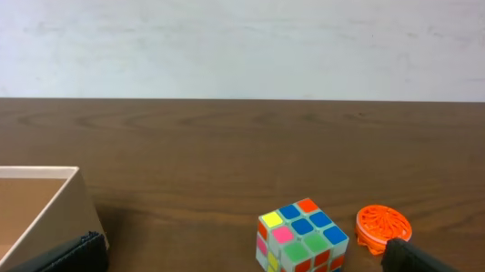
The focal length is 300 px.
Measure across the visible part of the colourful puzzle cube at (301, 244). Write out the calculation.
True span ≈ 7.5 cm
Edges: (264, 270), (333, 224)
Span in pixels = √((333 - 264)² + (270 - 224)²) = 83 px
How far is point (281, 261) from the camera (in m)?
0.235
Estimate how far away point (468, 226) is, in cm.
31.5
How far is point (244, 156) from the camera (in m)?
0.436
